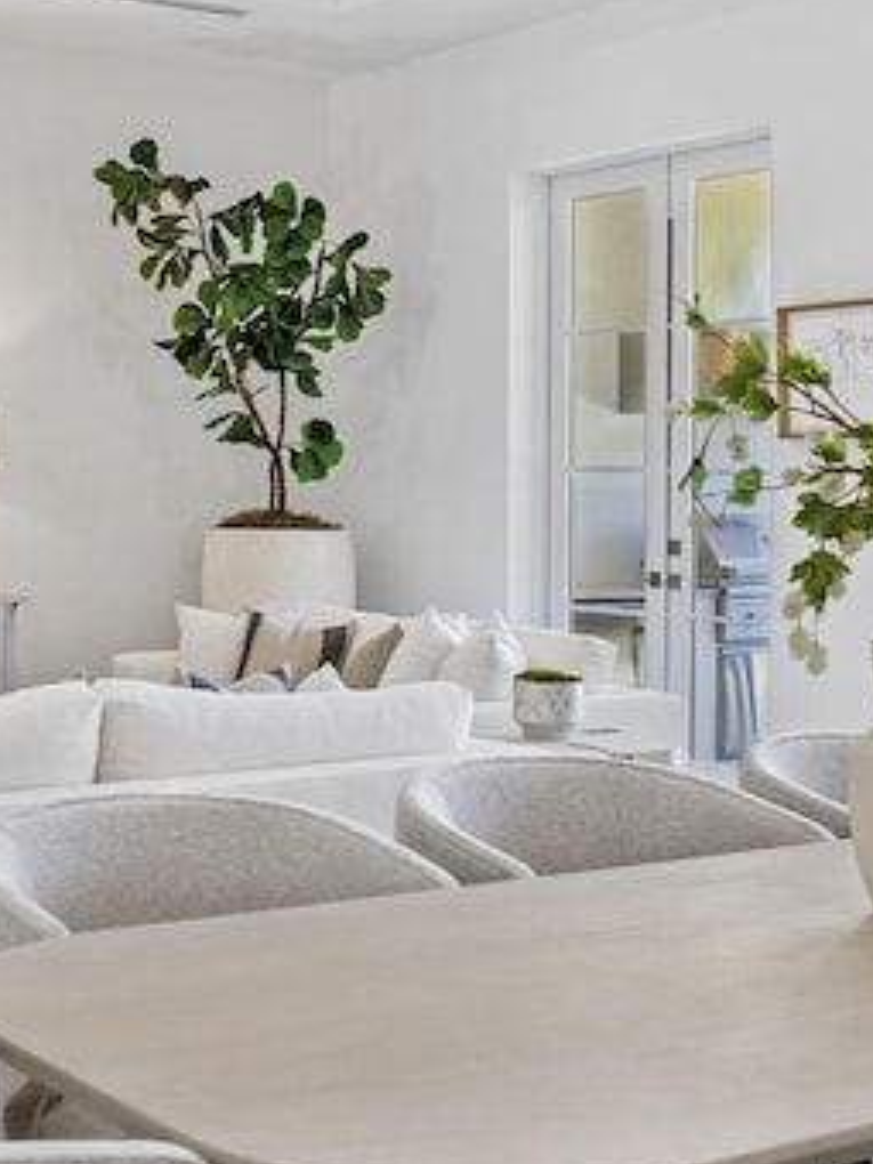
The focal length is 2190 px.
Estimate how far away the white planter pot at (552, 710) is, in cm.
534.0
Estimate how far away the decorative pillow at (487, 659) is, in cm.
635.5
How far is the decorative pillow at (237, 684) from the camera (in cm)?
522.7
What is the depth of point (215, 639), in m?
7.551
